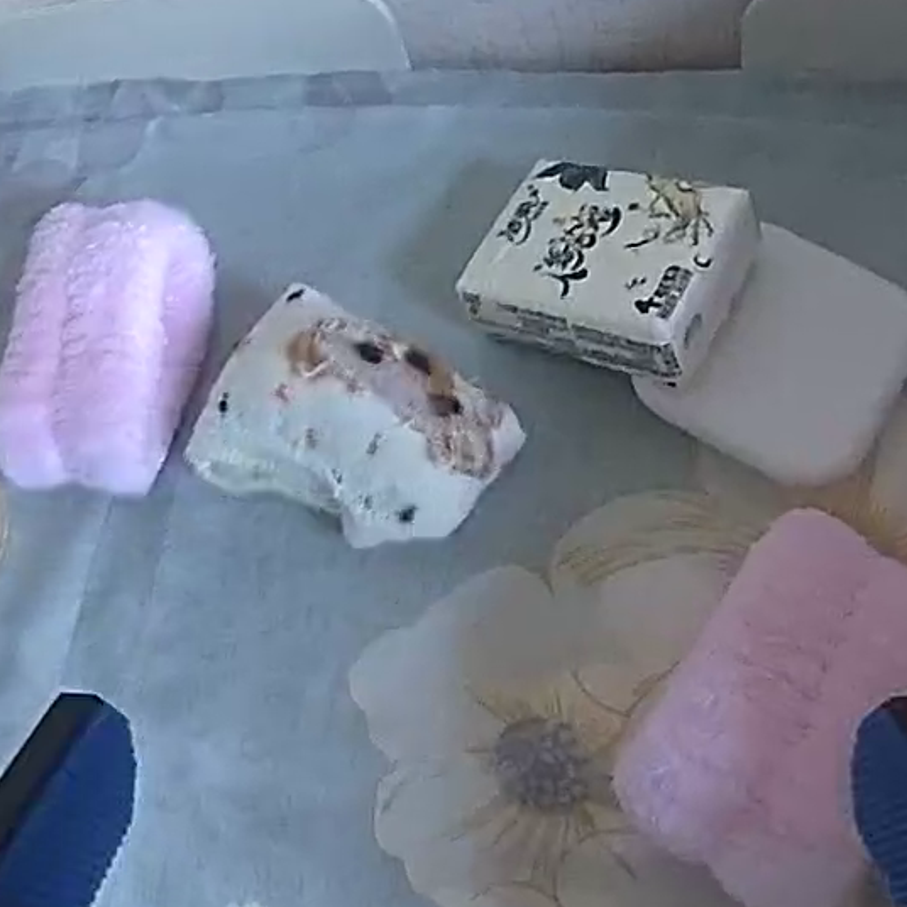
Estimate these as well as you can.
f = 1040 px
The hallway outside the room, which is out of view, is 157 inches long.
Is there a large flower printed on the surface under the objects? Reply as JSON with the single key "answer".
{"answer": "yes"}
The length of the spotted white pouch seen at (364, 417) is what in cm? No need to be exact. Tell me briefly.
Best guess, 7 cm.
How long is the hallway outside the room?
157 inches
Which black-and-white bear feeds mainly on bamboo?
The giant panda feeds mainly on bamboo.
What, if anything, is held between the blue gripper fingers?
The gripper isn't holding anything between its fingers.
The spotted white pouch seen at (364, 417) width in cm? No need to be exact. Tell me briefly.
Around 5 cm, I'd say.
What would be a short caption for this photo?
Pink fluffy rolls and small packages on a tabletop
